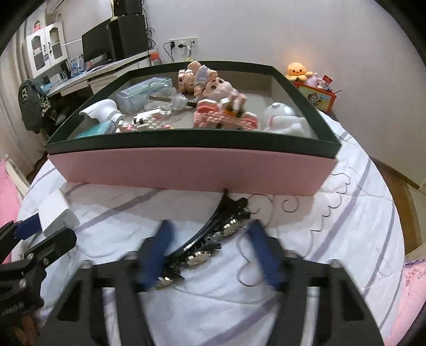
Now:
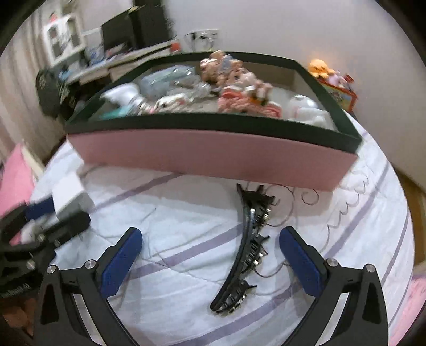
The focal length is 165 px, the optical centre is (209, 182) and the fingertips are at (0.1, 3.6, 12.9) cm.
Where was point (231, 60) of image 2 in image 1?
[207, 70]
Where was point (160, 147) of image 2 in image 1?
[139, 163]
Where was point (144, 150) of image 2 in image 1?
[124, 167]
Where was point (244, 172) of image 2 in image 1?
[223, 184]
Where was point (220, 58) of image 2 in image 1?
[196, 68]
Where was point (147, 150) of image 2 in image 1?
[126, 167]
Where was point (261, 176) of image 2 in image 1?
[240, 187]
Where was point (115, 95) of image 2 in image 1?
[94, 111]
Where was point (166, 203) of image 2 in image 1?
[149, 221]
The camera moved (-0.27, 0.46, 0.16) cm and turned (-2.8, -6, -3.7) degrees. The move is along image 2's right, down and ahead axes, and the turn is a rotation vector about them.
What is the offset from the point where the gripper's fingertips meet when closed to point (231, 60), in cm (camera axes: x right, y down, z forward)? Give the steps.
Match in image 1: (207, 70)
Lens distortion: too large to triangulate
Depth ≈ 17.2 cm
Right of the camera ≈ 2.8 cm
Down from the camera ≈ -16.1 cm
From the fingertips = (right, down, depth) − fingertips = (2.8, -16.1, 17.2) − (0.1, 3.6, 12.9) = (2.7, -19.7, 4.3) cm
Is that point where the fingertips would close? no
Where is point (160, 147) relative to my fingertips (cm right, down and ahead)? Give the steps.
Match in image 1: (139, 163)
Lens distortion: small
Corrected for the turn = (139, 163) rotated by (2.8, 6, 3.7) degrees = (160, 152)
Disparity in y = 152 − 147 = 5 px, too small to triangulate
Depth ≈ 11.3 cm
Right of the camera ≈ -3.6 cm
Down from the camera ≈ -2.6 cm
From the fingertips = (right, down, depth) − fingertips = (-3.6, -2.6, 11.3) − (0.1, 3.6, 12.9) = (-3.7, -6.2, -1.6) cm
Is that point where the fingertips would close? no
